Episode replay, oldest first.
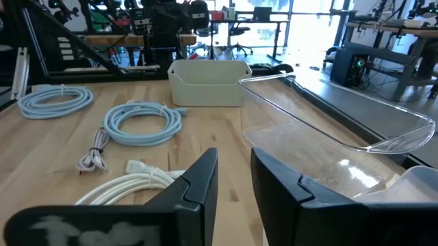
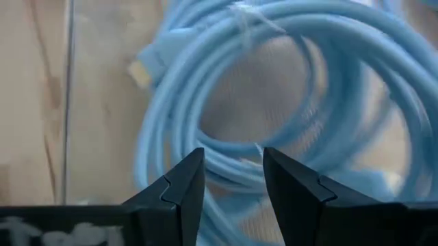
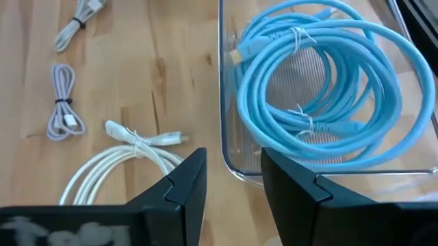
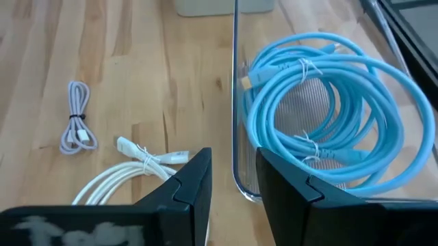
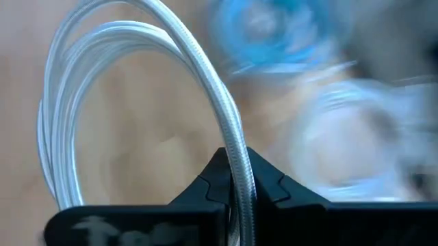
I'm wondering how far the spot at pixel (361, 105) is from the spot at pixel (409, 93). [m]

0.10 metres

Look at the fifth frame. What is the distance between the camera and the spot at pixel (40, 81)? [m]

0.25 metres

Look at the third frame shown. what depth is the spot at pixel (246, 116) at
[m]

0.20 metres

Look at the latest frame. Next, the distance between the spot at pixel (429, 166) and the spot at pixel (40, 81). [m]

0.54 metres

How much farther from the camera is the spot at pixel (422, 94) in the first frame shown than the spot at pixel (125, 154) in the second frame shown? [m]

2.88 metres

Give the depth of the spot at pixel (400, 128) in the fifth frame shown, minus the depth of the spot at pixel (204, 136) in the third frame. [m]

0.08 metres

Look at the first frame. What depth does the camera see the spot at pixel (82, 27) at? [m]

1.75 metres

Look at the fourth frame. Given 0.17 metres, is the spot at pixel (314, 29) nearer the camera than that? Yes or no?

no

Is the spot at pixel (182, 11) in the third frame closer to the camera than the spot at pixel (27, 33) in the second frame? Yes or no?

no

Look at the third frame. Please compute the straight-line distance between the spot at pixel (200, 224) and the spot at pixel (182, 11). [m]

0.33 metres

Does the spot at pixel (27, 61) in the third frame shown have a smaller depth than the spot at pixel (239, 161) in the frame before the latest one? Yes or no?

no

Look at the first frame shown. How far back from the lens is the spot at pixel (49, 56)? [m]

0.66 metres

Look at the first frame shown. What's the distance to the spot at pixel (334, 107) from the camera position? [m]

0.51 metres

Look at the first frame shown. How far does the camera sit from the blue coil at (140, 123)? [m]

0.46 metres

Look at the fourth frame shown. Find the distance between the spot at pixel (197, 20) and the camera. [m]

0.39 metres

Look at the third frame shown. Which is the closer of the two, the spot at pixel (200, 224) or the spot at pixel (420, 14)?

the spot at pixel (200, 224)

